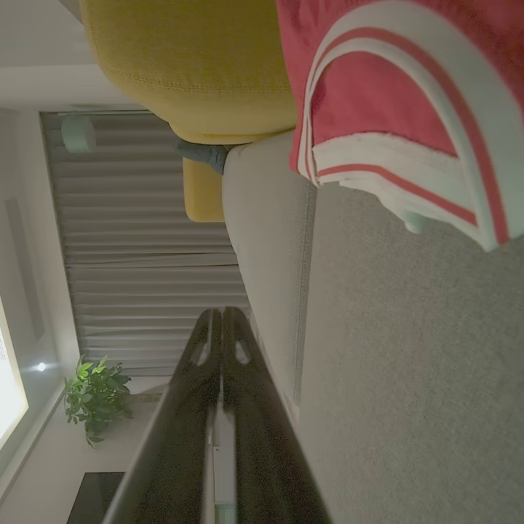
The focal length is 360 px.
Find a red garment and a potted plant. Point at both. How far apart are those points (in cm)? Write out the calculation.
Red garment: pixel (469, 97), depth: about 10.7 cm
Potted plant: pixel (97, 394), depth: about 350.8 cm
Gap across the image: about 165.5 cm
Depth gap = 350.8 - 10.7 = 340.1 cm
Distance = sqrt(gap across the image^2 + depth gap^2) = sqrt(165.5^2 + 340.1^2) = 378.2 cm
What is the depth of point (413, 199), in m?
0.14
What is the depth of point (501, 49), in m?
0.10
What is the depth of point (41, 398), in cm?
396.9
